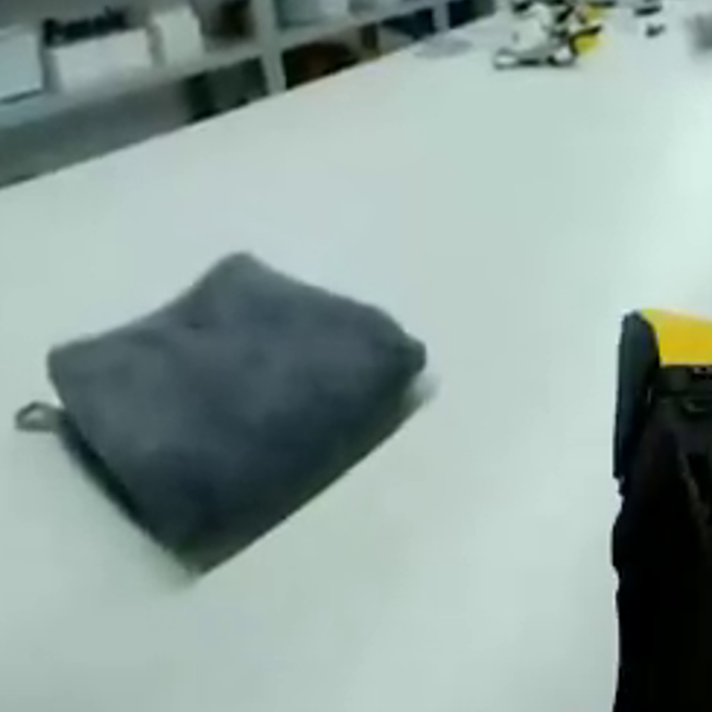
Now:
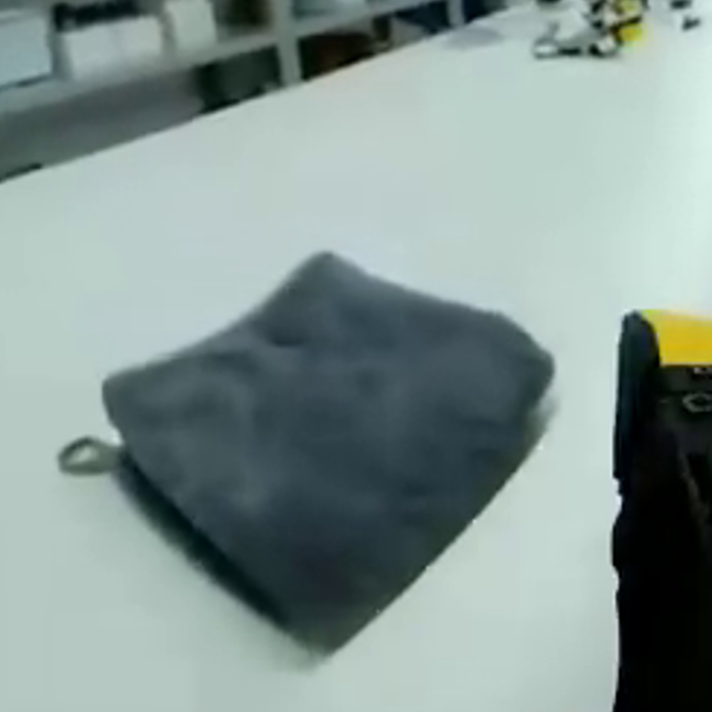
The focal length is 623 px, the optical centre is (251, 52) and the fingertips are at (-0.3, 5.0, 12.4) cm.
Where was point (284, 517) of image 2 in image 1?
[174, 460]
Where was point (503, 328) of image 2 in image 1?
[378, 319]
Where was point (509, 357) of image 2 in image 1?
[376, 344]
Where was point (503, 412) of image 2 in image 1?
[364, 388]
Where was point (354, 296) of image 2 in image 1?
[256, 289]
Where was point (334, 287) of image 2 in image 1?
[241, 282]
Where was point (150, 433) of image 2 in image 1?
[81, 395]
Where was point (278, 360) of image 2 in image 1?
[187, 339]
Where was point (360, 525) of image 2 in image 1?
[239, 471]
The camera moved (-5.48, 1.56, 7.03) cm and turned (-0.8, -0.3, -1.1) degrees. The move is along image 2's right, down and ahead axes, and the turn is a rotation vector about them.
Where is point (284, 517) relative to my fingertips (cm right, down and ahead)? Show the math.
In image 1: (174, 460)
Lens distortion: too large to triangulate
Depth ≈ 19.3 cm
Right of the camera ≈ 1.3 cm
Down from the camera ≈ 18.2 cm
From the fingertips = (right, down, depth) − fingertips = (1.3, 18.2, 19.3) − (-0.3, 5.0, 12.4) = (1.6, 13.2, 6.9) cm
Would the fingertips close on that exact spot? no
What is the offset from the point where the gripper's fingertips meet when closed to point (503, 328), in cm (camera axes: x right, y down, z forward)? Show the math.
In image 1: (378, 319)
Lens distortion: too large to triangulate
Depth ≈ 27.9 cm
Right of the camera ≈ 13.0 cm
Down from the camera ≈ 14.2 cm
From the fingertips = (right, down, depth) − fingertips = (13.0, 14.2, 27.9) − (-0.3, 5.0, 12.4) = (13.3, 9.2, 15.5) cm
Would the fingertips close on that exact spot? no
